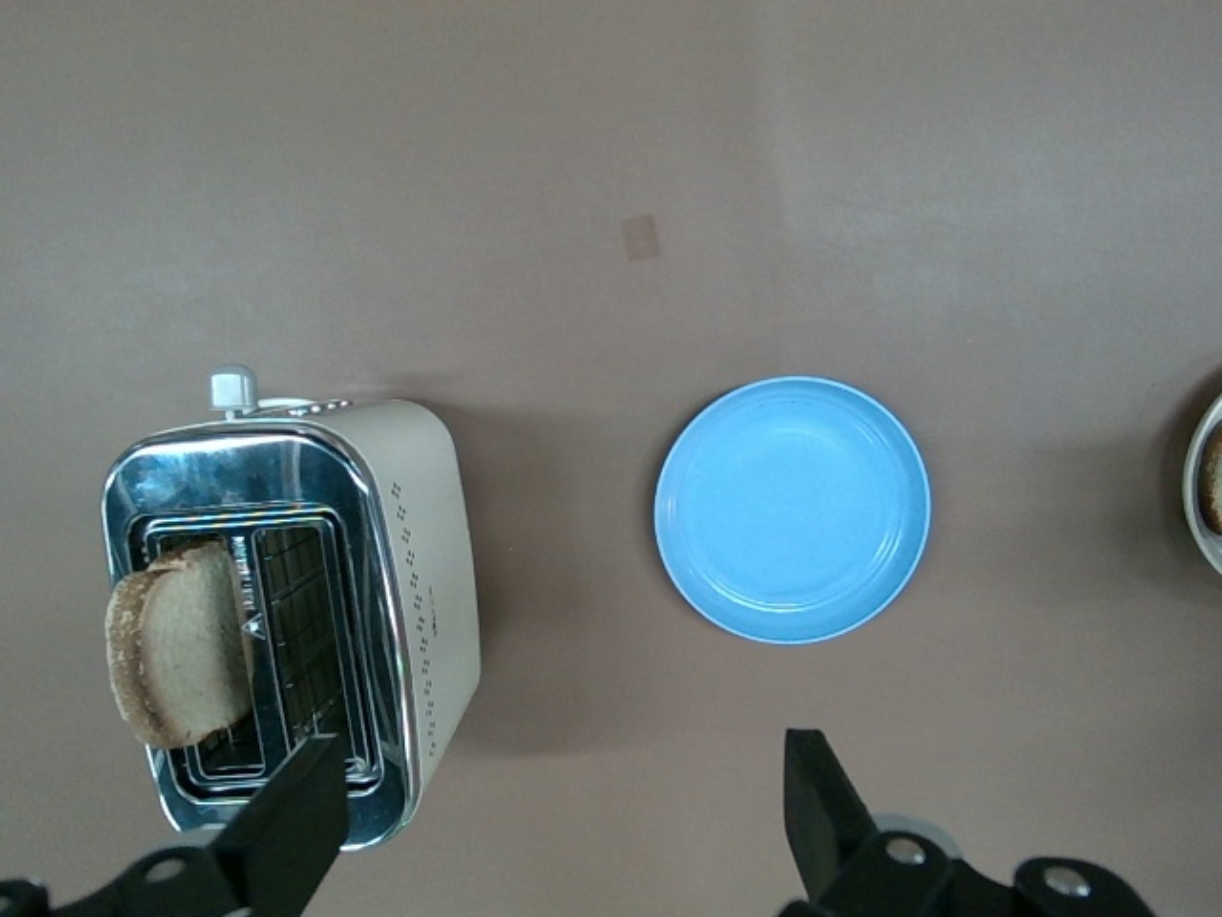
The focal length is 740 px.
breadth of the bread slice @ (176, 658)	68mm.
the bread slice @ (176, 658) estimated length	97mm.
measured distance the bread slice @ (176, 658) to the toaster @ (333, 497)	111mm.
